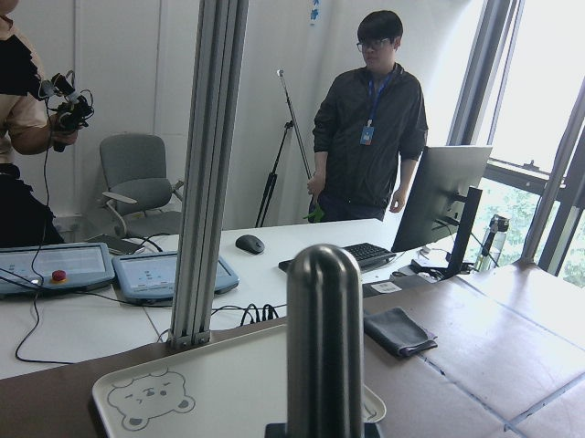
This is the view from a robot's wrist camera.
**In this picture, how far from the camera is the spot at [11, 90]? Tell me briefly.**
Close to 1.21 metres.

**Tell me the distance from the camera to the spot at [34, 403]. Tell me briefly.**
About 0.57 metres from the camera.

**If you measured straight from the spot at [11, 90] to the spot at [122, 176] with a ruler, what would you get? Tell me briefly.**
approx 1.12 metres

